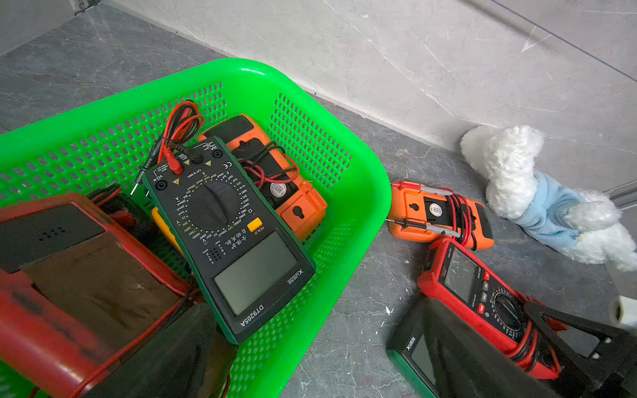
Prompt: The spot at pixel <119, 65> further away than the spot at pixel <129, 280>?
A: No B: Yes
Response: B

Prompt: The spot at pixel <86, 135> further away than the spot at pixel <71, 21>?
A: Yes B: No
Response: B

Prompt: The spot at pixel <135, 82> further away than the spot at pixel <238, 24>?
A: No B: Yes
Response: A

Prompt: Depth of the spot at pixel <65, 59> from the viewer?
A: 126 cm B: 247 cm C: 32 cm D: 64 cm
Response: C

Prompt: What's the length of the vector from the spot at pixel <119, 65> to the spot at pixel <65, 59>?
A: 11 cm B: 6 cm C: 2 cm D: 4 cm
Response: B

